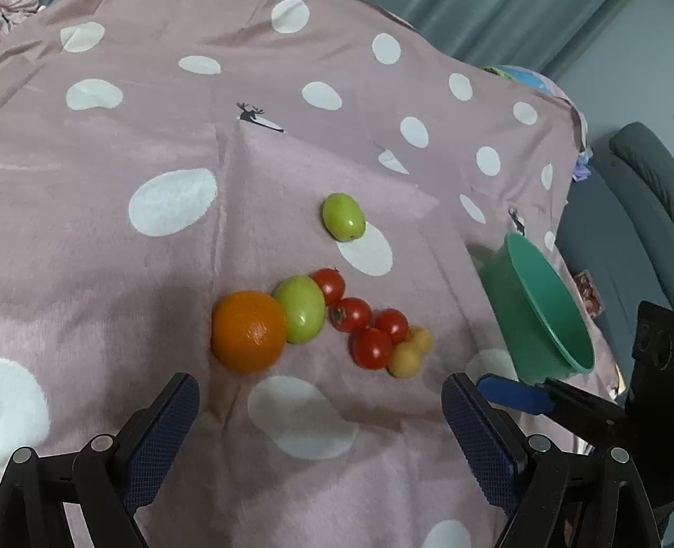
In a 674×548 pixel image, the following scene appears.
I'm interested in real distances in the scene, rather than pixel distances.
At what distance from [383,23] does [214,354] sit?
0.648 metres

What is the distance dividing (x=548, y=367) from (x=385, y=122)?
476 mm

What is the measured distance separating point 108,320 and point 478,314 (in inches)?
12.45

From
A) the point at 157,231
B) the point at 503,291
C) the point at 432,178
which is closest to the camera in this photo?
the point at 157,231

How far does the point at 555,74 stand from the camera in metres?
1.074

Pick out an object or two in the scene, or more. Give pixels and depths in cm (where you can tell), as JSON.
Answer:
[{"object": "green bowl", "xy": [548, 313]}, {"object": "pink spotted cloth", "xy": [62, 252], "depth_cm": 14.9}, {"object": "orange", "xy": [249, 331], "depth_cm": 16.1}, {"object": "green fruit", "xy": [301, 308], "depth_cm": 19.7}]

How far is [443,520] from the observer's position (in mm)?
173

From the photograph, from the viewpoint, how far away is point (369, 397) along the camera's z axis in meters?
0.217

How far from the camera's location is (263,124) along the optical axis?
1.153 feet

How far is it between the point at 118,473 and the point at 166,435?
0.92 inches

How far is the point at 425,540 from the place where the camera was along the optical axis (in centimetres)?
15.8

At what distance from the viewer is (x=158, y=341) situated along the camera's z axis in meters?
0.144

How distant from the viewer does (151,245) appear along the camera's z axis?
183mm

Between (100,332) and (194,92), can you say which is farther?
(194,92)

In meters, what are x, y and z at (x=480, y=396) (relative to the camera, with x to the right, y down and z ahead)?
(0.048, 0.040, 0.094)

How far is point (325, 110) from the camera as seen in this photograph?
0.460 metres

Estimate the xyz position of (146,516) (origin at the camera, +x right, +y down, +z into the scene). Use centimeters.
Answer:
(-8.4, 10.8, 9.5)

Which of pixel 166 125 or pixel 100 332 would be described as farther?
pixel 166 125
